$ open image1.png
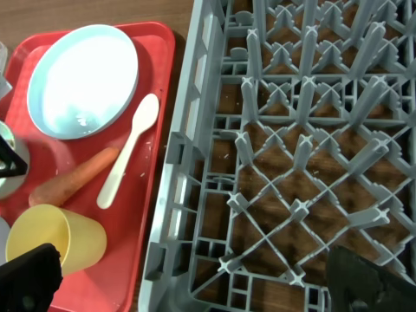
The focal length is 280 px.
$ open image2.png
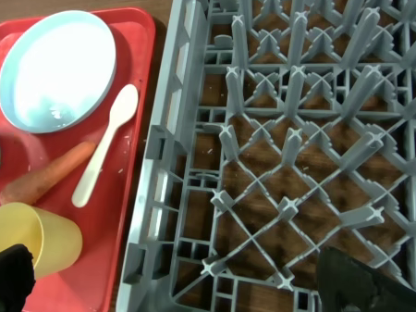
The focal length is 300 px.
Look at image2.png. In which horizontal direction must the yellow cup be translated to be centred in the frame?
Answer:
right
